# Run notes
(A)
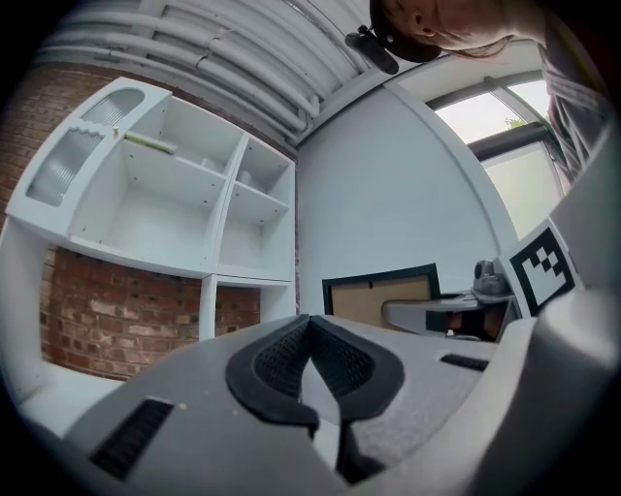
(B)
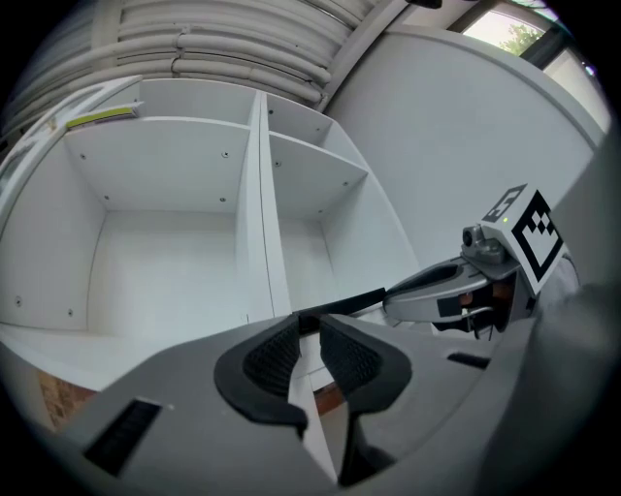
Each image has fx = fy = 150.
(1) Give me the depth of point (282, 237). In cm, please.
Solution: about 42.5 cm
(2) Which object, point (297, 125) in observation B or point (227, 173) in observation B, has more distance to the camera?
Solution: point (297, 125) in observation B
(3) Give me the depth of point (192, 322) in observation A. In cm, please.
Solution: about 48.1 cm
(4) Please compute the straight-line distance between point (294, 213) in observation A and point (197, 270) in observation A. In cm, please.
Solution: about 45.3 cm
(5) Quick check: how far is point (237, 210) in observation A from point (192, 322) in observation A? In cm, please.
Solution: about 53.4 cm
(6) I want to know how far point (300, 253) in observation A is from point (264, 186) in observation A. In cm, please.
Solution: about 52.1 cm
